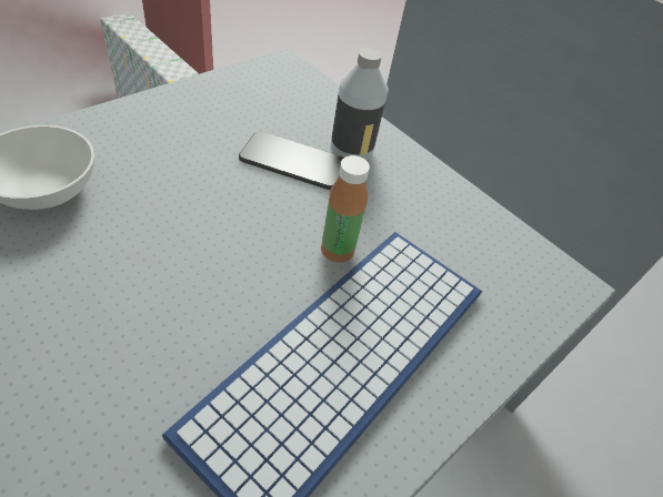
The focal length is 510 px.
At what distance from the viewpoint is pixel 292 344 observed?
523 mm

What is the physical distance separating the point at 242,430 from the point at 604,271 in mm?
846

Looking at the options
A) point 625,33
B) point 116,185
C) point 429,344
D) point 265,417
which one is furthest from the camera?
point 625,33

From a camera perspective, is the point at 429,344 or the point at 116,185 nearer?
the point at 429,344

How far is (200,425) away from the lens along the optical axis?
1.510 feet

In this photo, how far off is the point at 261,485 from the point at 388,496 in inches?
4.47

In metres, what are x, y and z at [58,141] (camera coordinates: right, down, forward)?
(-0.348, -0.136, 0.657)

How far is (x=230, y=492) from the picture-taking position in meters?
0.427

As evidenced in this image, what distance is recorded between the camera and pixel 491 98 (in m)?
1.043

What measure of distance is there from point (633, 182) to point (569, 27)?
0.290 metres

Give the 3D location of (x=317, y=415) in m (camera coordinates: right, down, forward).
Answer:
(-0.013, 0.156, 0.477)

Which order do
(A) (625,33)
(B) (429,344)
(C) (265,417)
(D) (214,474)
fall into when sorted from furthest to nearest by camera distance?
(A) (625,33)
(B) (429,344)
(C) (265,417)
(D) (214,474)

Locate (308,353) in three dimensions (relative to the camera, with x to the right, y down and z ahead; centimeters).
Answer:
(-2.3, 10.6, 51.8)

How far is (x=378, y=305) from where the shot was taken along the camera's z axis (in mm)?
568

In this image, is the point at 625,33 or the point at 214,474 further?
the point at 625,33

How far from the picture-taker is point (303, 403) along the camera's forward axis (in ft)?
1.584

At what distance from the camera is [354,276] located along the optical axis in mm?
590

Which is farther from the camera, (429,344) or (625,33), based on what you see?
(625,33)

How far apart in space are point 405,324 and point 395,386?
0.074 m

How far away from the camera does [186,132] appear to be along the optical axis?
748 millimetres

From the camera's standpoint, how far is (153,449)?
455mm

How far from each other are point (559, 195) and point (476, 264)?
0.476 meters

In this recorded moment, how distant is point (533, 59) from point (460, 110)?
0.662 feet
